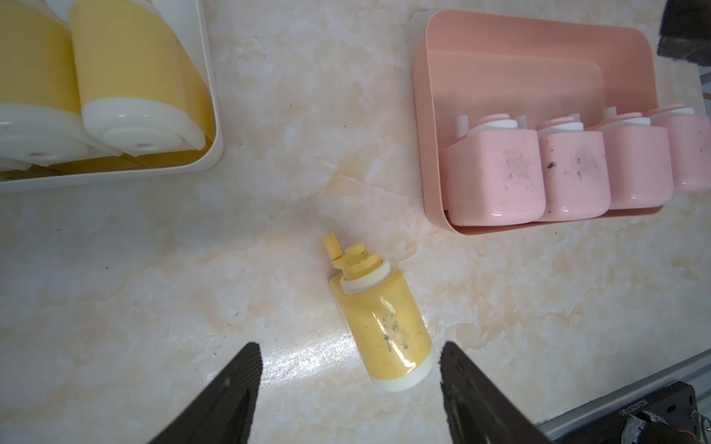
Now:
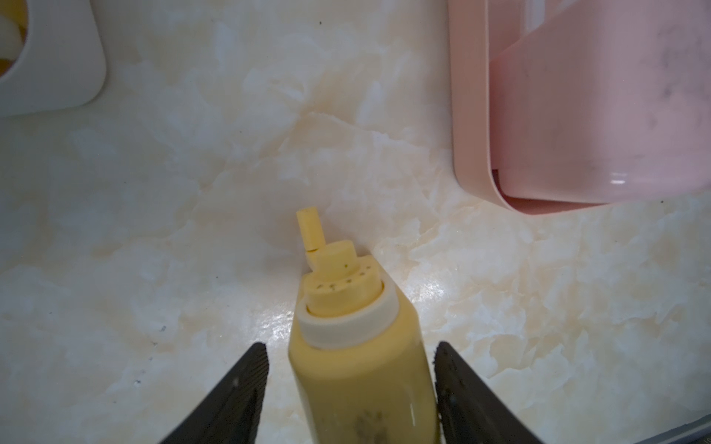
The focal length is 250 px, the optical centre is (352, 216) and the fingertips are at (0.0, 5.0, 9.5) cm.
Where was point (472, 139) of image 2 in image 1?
[433, 193]
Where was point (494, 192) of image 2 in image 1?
[446, 222]
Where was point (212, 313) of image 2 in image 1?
[269, 304]
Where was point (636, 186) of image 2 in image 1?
[504, 217]
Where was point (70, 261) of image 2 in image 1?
[182, 265]
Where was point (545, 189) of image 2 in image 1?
[470, 219]
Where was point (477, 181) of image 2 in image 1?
[437, 217]
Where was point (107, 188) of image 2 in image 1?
[212, 218]
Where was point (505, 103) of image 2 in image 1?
[448, 175]
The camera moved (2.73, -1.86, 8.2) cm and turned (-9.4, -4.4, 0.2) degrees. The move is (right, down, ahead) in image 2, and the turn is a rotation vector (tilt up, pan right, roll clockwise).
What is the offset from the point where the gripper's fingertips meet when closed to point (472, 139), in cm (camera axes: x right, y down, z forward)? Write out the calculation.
Match in image 1: (433, 193)
Lens distortion: small
Corrected for the turn = (433, 193) rotated by (9.4, 4.4, -0.2) degrees = (457, 149)
Disparity in x = 457 - 472 = -15 px
Pixels from centre = 457 - 352 = 105 px
Depth = (focal length · move right - pixels from centre · move ahead) / disparity = (250 · 2.73 - 105 · 8.2) / (-15) = (682.5 - 861) / (-15) = -178.5 / (-15) = 11.9 cm
Right of the camera ≈ 5.7 cm
Down from the camera ≈ -3.4 cm
From the fingertips = (right, down, depth) - fingertips = (5.7, -3.4, 11.9) - (0.0, 5.0, 9.5) = (5.7, -8.4, 2.4) cm
If I closed now, would that point be between the fingertips? no
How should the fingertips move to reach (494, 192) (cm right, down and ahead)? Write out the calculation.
Match in image 1: (446, 222)
Lens distortion: small
Corrected for the turn = (446, 222) rotated by (9.4, 4.4, -0.2) degrees = (470, 180)
Disparity in x = 470 - 494 = -24 px
Pixels from centre = 470 - 352 = 118 px
Depth = (focal length · move right - pixels from centre · move ahead) / disparity = (250 · 2.73 - 118 · 8.2) / (-24) = (682.5 - 967.6) / (-24) = -285.1 / (-24) = 11.9 cm
Right of the camera = (x - centre x) · depth / focal length = (494 - 352) · 11.9 / 250 = 6.8 cm
Down from the camera = (y - centre y) · depth / focal length = (192 - 216) · 11.9 / 250 = -1.1 cm
From the fingertips = (right, down, depth) - fingertips = (6.8, -1.1, 11.9) - (0.0, 5.0, 9.5) = (6.8, -6.1, 2.4) cm
If I closed now, would that point be between the fingertips? no
